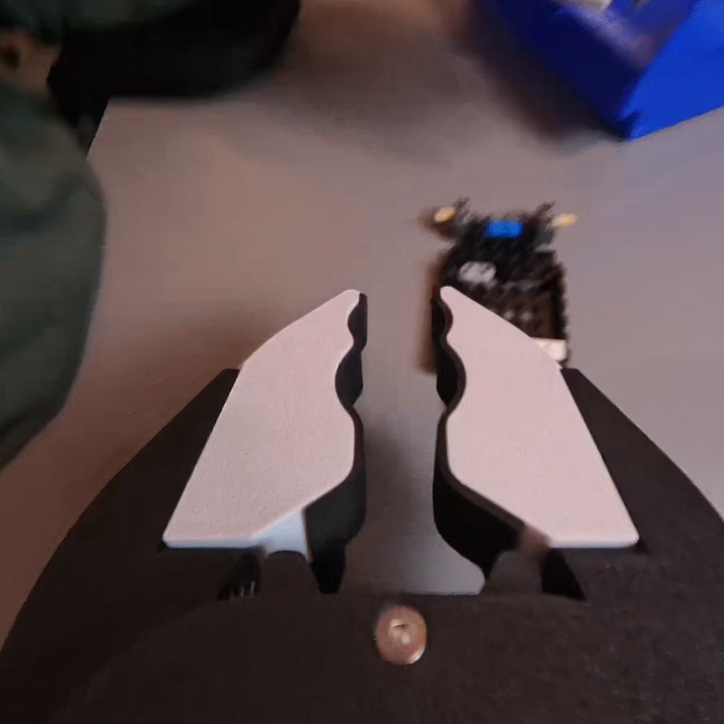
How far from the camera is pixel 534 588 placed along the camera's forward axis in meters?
0.058

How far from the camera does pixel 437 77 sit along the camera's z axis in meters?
0.259

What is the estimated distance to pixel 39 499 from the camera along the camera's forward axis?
0.201 metres

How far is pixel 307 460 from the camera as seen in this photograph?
7.8 cm

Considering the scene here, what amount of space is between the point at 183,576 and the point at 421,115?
0.263 metres

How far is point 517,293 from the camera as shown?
19.7cm

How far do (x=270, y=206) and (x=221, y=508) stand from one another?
0.203 meters

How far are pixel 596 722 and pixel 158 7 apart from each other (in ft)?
1.259

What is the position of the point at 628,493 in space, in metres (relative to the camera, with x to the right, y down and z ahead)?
(0.042, 0.020, 0.068)

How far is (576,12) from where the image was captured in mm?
192

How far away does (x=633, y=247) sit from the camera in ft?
0.646

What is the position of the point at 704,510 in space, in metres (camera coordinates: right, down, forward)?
(0.052, 0.022, 0.064)

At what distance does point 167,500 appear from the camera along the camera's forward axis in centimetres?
7.4

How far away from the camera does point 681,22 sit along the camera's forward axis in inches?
5.83

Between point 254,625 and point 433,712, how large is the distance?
21 mm

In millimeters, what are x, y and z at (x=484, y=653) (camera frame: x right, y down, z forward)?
(14, 31, 50)
